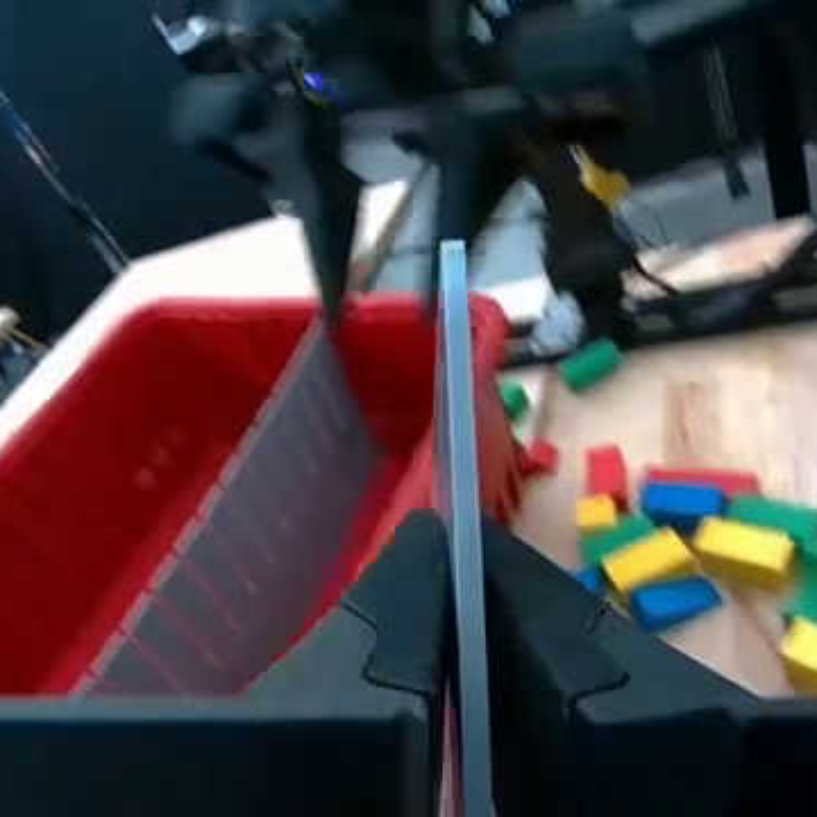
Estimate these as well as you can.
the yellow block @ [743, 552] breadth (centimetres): 4.3
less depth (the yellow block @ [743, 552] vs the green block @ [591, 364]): yellow block
